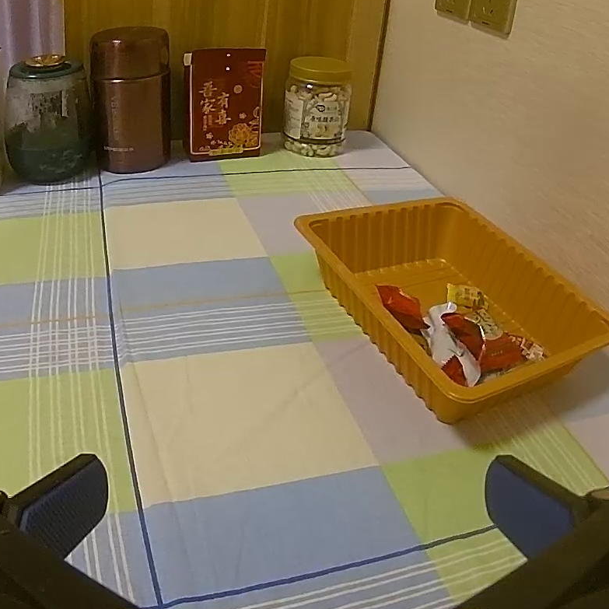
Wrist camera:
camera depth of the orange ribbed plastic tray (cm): 64
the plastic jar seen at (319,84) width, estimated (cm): 10
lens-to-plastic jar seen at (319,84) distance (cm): 80
